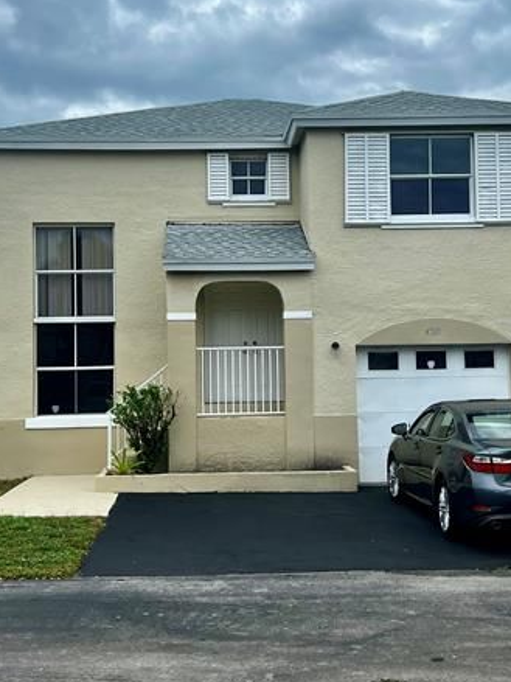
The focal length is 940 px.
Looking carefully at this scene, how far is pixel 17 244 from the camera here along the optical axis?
16.2m

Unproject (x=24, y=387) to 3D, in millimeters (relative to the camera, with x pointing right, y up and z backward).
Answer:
(-3949, -792, -16120)

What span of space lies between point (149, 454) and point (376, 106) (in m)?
6.67

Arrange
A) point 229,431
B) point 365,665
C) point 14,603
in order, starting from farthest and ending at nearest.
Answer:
point 229,431, point 14,603, point 365,665

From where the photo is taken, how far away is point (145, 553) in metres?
9.67

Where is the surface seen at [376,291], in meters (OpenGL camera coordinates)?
(1.95, 0.80, -15.10)

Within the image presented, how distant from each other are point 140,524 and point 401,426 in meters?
3.78

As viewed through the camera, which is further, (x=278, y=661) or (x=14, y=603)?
(x=14, y=603)

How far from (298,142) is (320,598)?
32.7 feet

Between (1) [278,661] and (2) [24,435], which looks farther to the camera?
(2) [24,435]

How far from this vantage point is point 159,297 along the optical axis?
16.4 m

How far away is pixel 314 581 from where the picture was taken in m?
8.49

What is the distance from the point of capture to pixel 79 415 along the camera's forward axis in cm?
1620

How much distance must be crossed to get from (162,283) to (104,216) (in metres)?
1.54

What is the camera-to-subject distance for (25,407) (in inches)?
634

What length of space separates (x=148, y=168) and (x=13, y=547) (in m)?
8.49

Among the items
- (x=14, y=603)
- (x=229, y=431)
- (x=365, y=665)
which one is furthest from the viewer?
(x=229, y=431)

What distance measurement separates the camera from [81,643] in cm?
664

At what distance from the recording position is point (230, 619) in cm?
728

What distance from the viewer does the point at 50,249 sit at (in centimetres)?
1648

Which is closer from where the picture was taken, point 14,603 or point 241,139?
point 14,603

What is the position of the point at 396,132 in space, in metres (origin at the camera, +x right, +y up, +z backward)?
(2.29, 3.38, -15.12)

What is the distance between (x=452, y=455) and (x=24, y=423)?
334 inches
